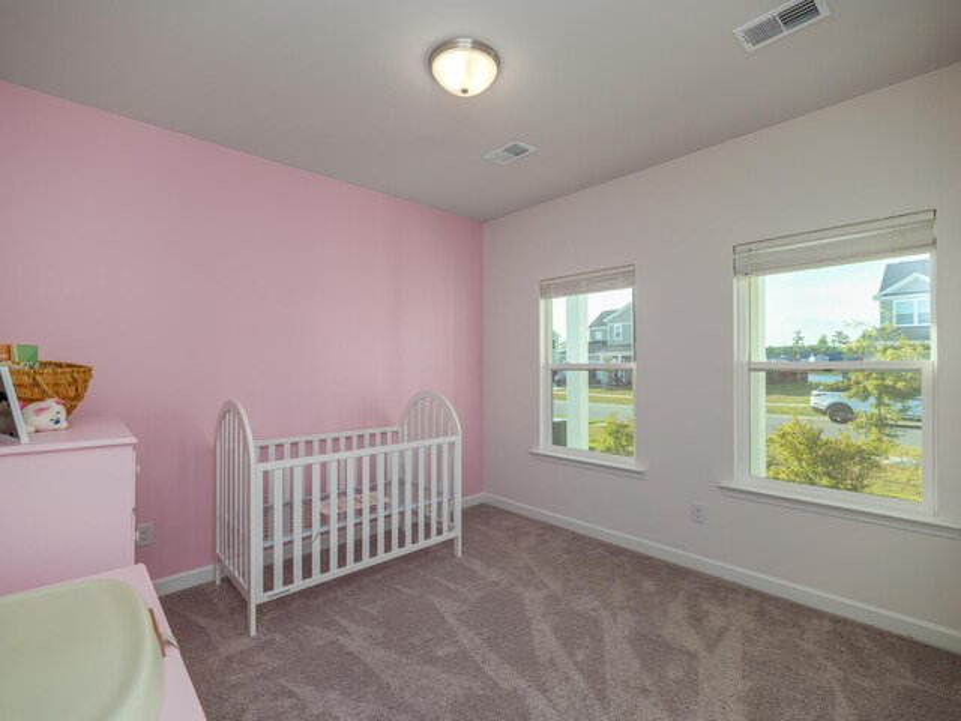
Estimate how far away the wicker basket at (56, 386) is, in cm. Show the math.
Endpoints: (8, 367), (91, 381)
Physical size: about 27.8 cm
Size in the image = sqrt((91 - 8)^2 + (381 - 367)^2) = 84 px
Focal length: about 480 px
Depth = focal length * physical size / size in the image = 480 * 27.8 / 84 = 158.9 cm
